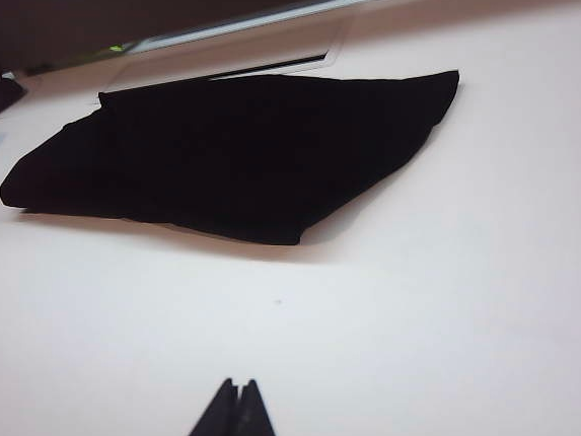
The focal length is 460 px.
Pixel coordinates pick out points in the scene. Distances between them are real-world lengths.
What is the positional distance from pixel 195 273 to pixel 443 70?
11.82 inches

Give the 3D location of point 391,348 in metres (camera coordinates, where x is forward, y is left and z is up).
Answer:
(0.265, -0.058, -0.075)

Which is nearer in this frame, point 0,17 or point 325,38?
point 325,38

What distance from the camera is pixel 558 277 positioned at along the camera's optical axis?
0.26m

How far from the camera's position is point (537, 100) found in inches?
14.58

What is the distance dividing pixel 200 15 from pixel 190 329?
52.3 centimetres

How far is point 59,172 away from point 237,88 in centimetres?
21.8

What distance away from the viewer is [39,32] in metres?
0.80

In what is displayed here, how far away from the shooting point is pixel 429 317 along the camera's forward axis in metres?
0.27

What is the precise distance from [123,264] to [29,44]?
0.64m

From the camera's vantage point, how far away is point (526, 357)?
238 mm

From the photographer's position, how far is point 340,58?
21.03 inches

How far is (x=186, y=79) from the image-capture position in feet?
2.09

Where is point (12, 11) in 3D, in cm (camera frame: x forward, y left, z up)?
(77.4, 46.9, 34.8)

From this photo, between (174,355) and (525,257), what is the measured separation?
233 millimetres

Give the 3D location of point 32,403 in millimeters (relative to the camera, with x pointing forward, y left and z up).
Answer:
(327, 184, -132)

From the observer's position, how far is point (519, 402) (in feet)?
0.74

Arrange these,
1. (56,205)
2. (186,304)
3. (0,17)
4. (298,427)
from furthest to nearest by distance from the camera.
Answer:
(0,17)
(56,205)
(186,304)
(298,427)

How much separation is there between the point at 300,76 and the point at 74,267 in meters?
0.29

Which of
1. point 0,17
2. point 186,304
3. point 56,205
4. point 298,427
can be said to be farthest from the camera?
point 0,17

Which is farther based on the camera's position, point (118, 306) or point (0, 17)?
point (0, 17)

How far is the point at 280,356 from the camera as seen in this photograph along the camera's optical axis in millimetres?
286

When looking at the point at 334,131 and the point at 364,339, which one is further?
the point at 334,131
